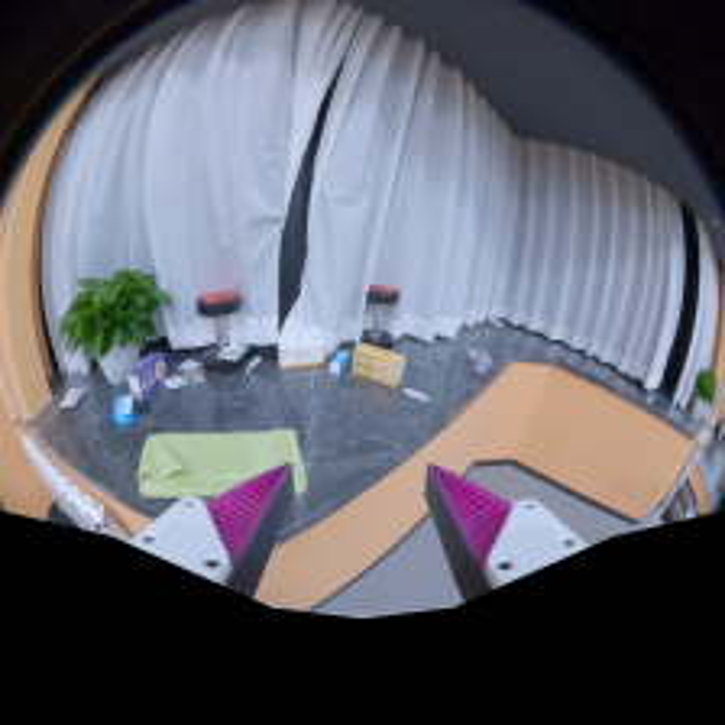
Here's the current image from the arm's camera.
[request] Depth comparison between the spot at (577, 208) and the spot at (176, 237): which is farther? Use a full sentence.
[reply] Between the spot at (577, 208) and the spot at (176, 237), the object deeper in the scene is the spot at (577, 208).
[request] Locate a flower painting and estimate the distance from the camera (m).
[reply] I don't see any flower painting in this image.
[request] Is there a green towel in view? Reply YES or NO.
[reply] YES
